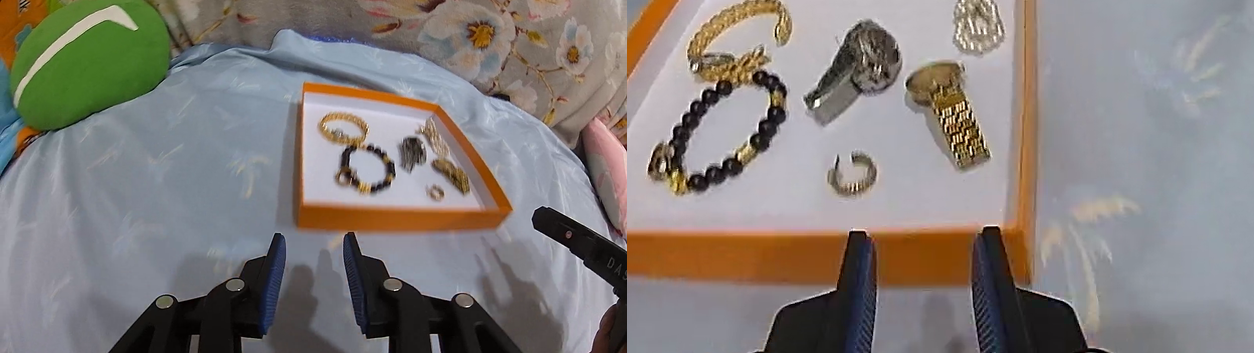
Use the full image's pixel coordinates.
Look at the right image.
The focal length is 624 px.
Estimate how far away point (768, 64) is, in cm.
30.1
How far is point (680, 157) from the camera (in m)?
0.26
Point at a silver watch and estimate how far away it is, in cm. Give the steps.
Pixel: (854, 66)
Edges: (831, 119), (887, 32)
Apparent size = √((887 − 831)² + (119 − 32)²) = 103 px
True size ≈ 4.5 cm
Depth = focal length × true size / apparent size = 624 × 4.5 / 103 = 27.3 cm
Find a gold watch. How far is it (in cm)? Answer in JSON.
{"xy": [948, 107], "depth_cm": 22.5}
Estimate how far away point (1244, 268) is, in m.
0.16
